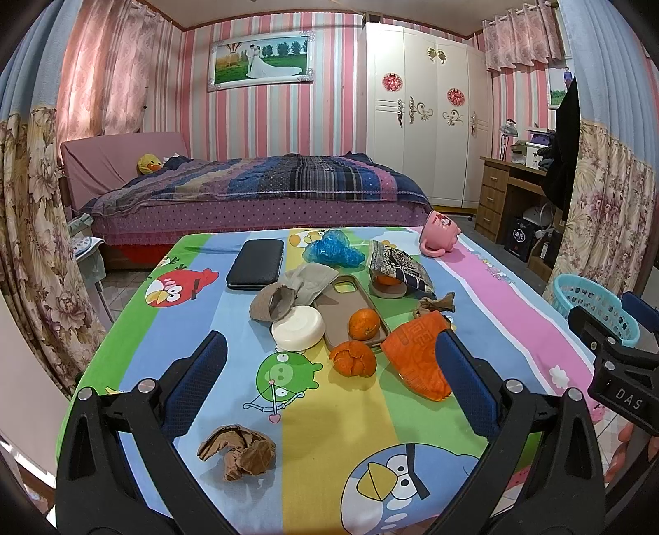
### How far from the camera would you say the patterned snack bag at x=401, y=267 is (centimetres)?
34.2 centimetres

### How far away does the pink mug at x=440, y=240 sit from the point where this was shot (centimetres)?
48.1 centimetres

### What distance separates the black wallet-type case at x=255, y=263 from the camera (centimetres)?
41.6 centimetres

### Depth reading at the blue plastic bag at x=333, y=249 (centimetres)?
41.2 centimetres

